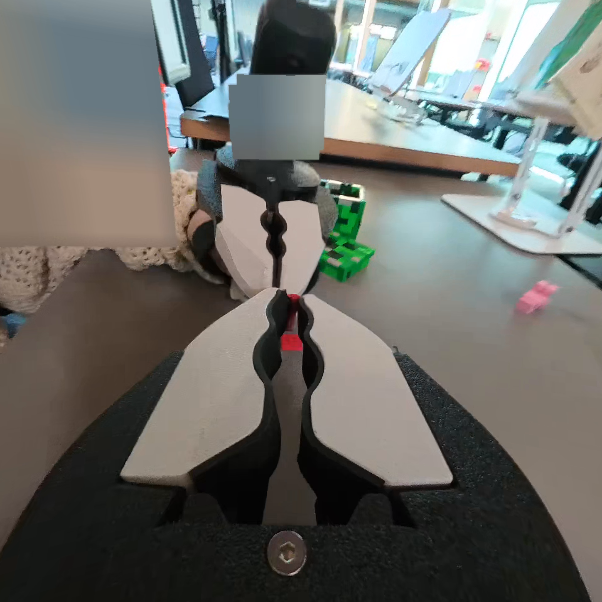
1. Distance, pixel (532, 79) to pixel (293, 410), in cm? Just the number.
65.1
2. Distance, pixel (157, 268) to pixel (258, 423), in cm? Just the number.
29.1
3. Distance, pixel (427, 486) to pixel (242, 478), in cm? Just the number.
3.6
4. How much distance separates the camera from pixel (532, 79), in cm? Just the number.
56.0
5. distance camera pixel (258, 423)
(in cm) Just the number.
7.1
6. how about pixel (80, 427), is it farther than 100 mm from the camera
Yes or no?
yes
